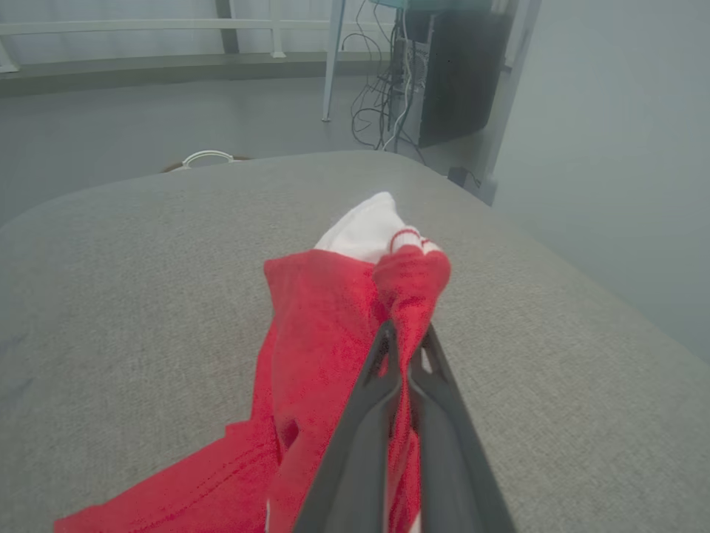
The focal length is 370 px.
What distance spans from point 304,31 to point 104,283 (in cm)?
251.5

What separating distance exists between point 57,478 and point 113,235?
21.7 centimetres

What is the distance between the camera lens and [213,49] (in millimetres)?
2283

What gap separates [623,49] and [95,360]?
70.6cm

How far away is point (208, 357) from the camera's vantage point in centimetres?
23.5

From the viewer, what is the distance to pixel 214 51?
7.515 feet

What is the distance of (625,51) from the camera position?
1.614 ft

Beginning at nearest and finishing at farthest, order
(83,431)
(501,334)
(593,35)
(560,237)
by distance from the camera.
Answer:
(83,431), (501,334), (593,35), (560,237)

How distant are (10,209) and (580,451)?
4.825ft

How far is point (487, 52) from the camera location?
5.024 ft

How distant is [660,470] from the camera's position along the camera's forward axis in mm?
173

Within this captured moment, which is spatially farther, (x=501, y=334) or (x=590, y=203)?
(x=590, y=203)

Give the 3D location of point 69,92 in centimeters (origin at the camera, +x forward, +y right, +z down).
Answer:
(199.9, -141.0, -85.8)

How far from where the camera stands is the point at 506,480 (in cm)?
16.9

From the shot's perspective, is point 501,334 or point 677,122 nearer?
point 501,334

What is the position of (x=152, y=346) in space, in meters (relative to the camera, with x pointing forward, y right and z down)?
(0.244, -0.129, 0.051)

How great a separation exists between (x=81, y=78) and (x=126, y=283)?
225.6 cm

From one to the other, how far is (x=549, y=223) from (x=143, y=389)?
0.69 m

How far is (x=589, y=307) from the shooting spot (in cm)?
28.6

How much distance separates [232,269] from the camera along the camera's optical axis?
0.988 feet

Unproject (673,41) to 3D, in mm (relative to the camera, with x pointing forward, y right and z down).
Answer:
(435, 409, -294)

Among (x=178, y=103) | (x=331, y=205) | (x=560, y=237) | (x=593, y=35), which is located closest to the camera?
(x=331, y=205)

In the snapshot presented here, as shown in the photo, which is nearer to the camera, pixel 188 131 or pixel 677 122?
pixel 677 122
